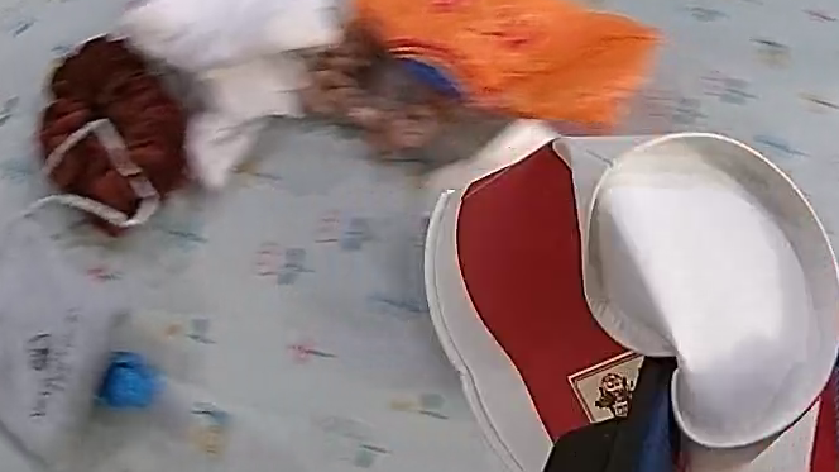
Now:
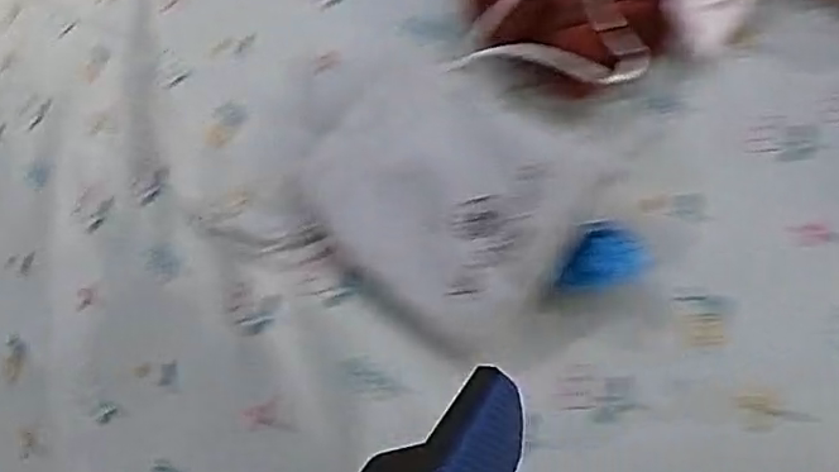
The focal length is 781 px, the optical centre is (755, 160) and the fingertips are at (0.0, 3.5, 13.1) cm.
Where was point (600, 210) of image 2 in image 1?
[125, 343]
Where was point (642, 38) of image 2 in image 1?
[153, 183]
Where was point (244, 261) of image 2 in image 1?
out of view
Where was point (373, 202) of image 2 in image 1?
out of view
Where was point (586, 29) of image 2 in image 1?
[115, 175]
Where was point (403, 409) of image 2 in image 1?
out of view
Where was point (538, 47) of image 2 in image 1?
[77, 196]
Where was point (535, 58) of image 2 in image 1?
[78, 205]
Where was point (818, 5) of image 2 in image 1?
[322, 126]
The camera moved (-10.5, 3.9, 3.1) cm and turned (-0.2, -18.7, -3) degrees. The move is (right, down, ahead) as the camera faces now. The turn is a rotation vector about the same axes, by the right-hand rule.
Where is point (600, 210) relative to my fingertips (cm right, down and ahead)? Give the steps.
In image 1: (125, 343)
Lens distortion: too large to triangulate
Estimated depth ≈ 25.3 cm
Right of the camera = (x − centre x) × depth ÷ focal length = (600 − 755) × 25.3 ÷ 781 = -5.0 cm
Down from the camera = (y − centre y) × depth ÷ focal length = (210 − 160) × 25.3 ÷ 781 = 1.6 cm
Offset = (right, down, depth) − fingertips = (-5.0, 1.6, 25.3) − (0.0, 3.5, 13.1) = (-5.0, -1.9, 12.2) cm
Between the fingers? no
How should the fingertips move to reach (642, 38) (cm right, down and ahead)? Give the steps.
In image 1: (153, 183)
Lens distortion: too large to triangulate
Estimated depth ≈ 26.7 cm
Right of the camera = (x − centre x) × depth ÷ focal length = (642 − 755) × 26.7 ÷ 781 = -3.9 cm
Down from the camera = (y − centre y) × depth ÷ focal length = (38 − 160) × 26.7 ÷ 781 = -4.2 cm
Offset = (right, down, depth) − fingertips = (-3.9, -4.2, 26.7) − (0.0, 3.5, 13.1) = (-3.9, -7.7, 13.6) cm
Between the fingers? no
